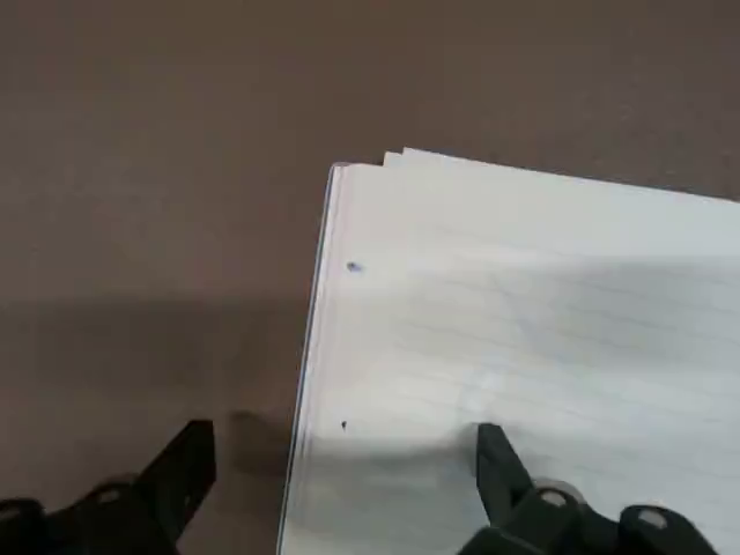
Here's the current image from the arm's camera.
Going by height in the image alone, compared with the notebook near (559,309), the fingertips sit lower.
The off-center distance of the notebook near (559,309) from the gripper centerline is 67 millimeters right.
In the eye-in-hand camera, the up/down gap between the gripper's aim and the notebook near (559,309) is 44 millimeters up.
